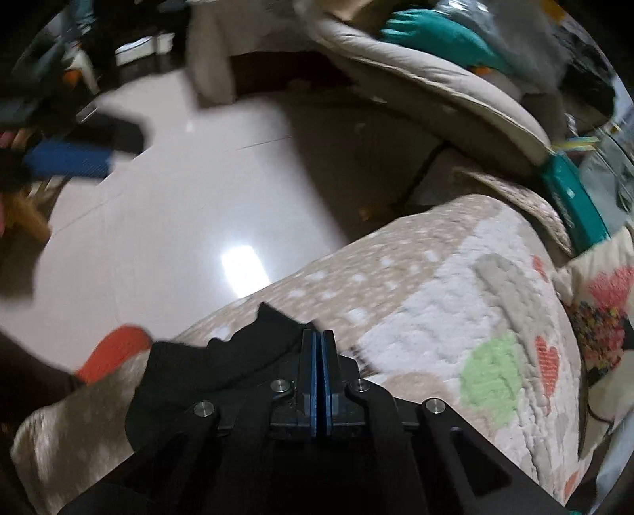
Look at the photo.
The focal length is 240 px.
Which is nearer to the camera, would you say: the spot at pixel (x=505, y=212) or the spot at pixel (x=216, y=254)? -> spot at pixel (x=505, y=212)
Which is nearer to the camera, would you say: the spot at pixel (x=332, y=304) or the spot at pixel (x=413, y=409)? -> spot at pixel (x=413, y=409)
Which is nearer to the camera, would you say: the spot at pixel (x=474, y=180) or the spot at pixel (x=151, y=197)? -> spot at pixel (x=474, y=180)
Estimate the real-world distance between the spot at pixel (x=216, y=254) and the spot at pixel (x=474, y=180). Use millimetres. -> 521
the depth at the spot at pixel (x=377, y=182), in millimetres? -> 718
